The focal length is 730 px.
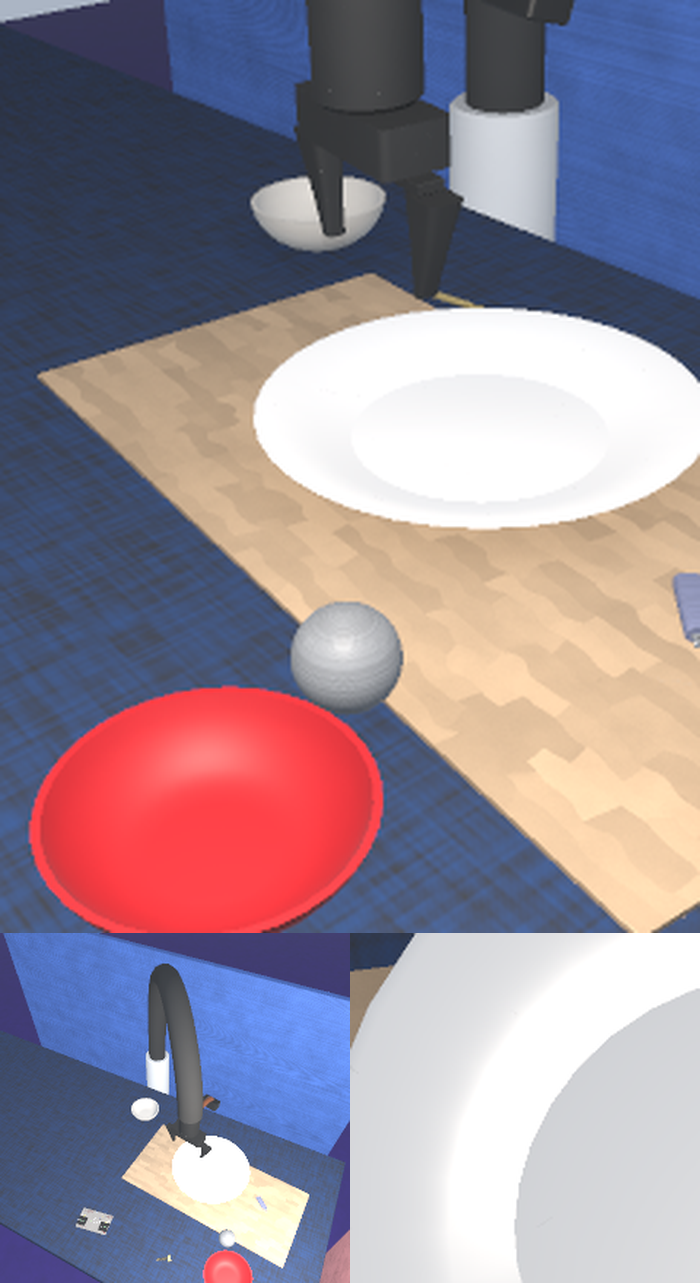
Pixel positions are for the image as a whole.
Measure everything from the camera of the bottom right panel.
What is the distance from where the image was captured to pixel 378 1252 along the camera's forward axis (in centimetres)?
17.8

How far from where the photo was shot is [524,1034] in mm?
178

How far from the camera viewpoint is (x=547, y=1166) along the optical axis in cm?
18.9

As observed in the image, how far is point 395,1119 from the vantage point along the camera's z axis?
0.173 meters
